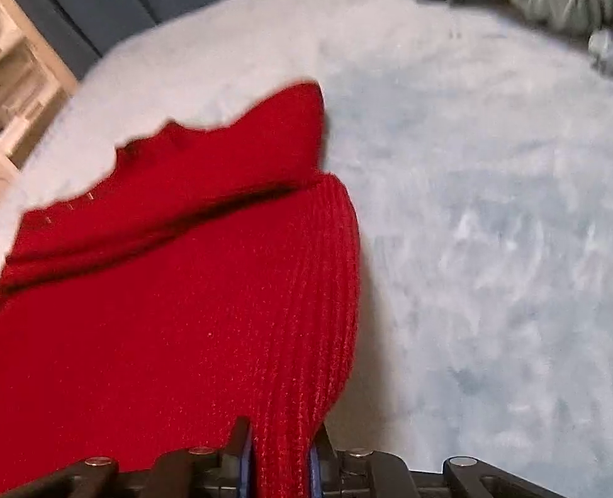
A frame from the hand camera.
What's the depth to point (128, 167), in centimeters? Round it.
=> It's 61 centimeters away.
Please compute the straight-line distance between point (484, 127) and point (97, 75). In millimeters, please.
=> roughly 1140 millimeters
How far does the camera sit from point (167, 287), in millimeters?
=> About 411 millimeters.
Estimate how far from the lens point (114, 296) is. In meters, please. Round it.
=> Roughly 0.43 meters.
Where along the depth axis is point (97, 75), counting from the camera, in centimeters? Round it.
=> Maybe 121 centimeters.
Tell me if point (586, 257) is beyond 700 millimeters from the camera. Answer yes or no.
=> No
